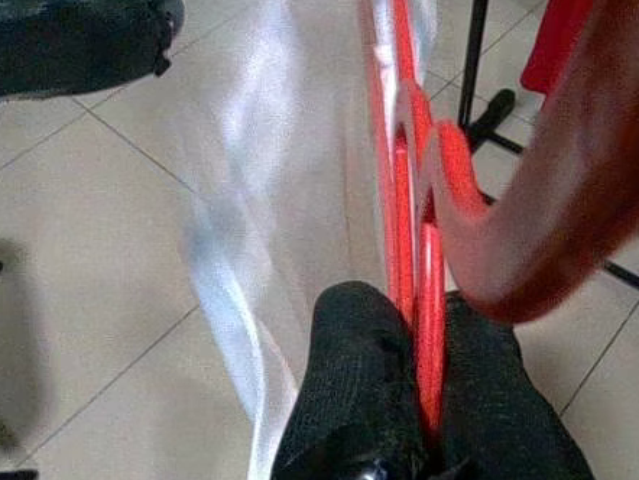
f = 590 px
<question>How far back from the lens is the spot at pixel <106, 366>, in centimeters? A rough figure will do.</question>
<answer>93</answer>
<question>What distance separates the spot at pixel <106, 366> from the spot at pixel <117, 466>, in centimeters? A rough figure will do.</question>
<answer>16</answer>
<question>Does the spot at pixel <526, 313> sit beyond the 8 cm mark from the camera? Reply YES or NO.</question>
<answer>NO.</answer>
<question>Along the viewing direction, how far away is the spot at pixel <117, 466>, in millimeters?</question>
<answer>841</answer>
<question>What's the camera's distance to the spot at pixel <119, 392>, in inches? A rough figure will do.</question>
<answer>35</answer>
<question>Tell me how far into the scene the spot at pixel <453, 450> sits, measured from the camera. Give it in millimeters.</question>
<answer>60</answer>
